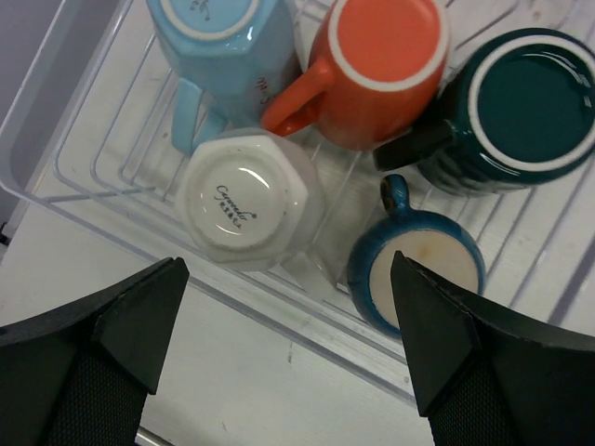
Query: Looking from the camera, where would a wedge on the orange cup located at (370, 79) stop it from drifting sideways into the white cup located at (251, 195), right or left?
Result: left
Query: If the arms must not cross, with one working from the image's left and the other from its right, which object goes to the right arm, the light blue cup located at (228, 48) or the orange cup located at (370, 79)?
Result: the orange cup
Query: For a vector drawn from the dark green cup located at (509, 125) to the light blue cup located at (228, 48) in image coordinates, does its horizontal component point right or left?
Result: left
Query: Suppose this picture is shown in a mirrored, selfie-style preview. Does the white cup located at (251, 195) appear on the right or left side of the dark green cup located at (509, 125)?
Result: right
